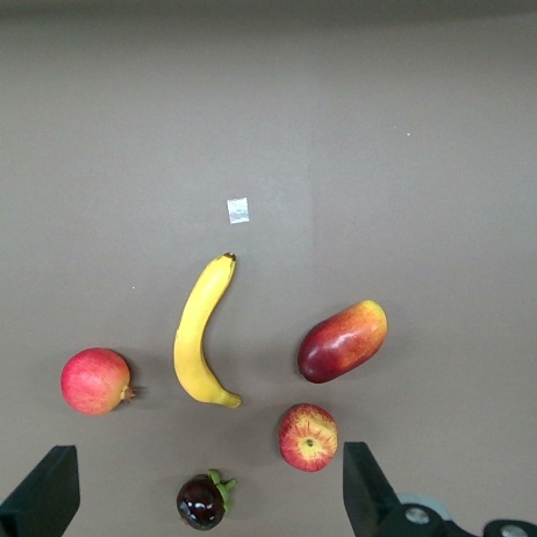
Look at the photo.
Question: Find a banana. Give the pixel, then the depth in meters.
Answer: (191, 338), 0.54 m

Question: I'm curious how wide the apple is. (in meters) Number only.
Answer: 0.07

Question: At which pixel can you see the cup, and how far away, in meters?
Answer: no cup in this image

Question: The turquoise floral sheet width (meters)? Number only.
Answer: not found

